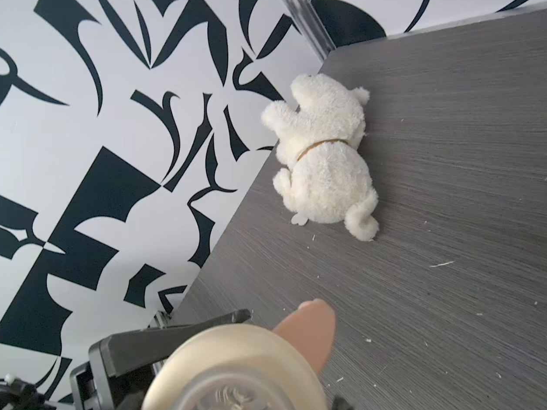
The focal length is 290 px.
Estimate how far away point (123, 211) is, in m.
0.627
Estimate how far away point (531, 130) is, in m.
0.324
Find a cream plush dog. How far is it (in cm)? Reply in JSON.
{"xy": [323, 186], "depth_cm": 38.4}
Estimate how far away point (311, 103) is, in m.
0.460
